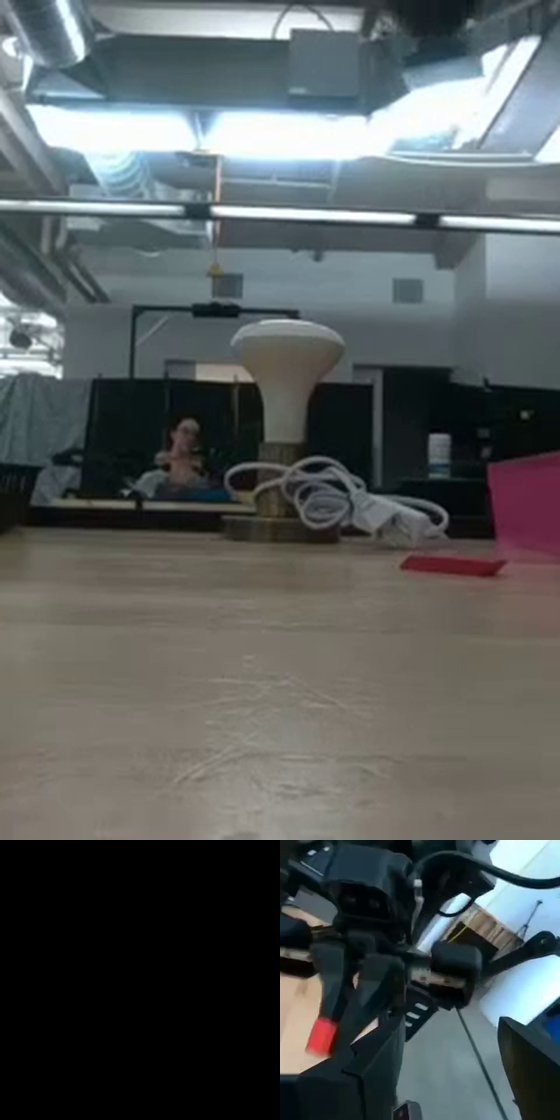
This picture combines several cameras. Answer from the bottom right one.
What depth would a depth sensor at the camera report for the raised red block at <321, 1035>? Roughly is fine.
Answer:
17 centimeters.
